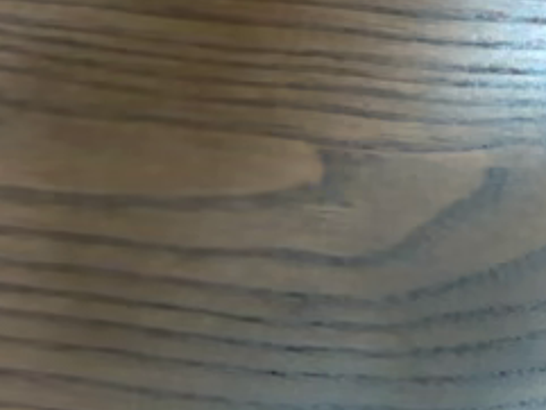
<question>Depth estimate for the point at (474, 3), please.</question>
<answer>0.144 m.</answer>
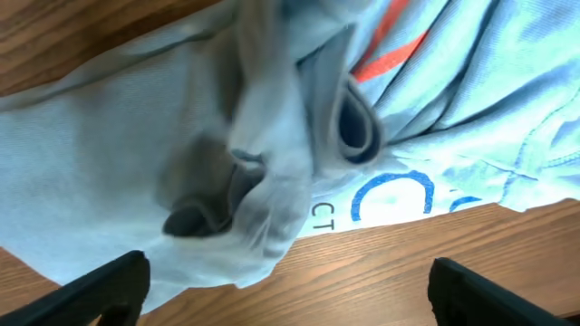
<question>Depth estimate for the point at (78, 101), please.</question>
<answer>0.132 m.</answer>
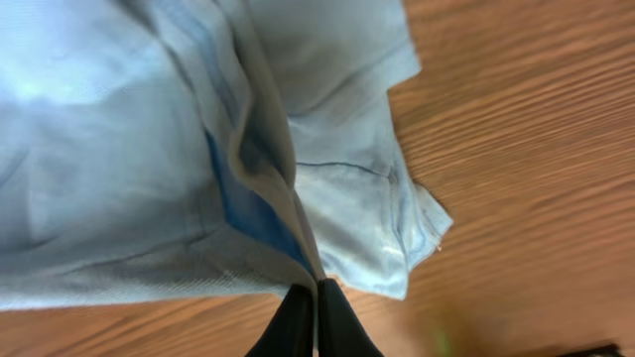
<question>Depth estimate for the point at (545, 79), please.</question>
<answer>0.169 m.</answer>
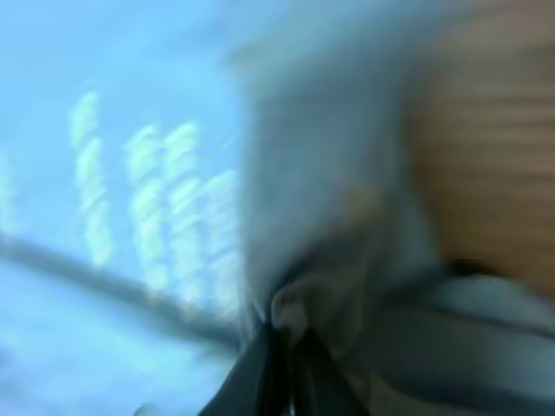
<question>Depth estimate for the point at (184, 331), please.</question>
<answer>0.203 m.</answer>
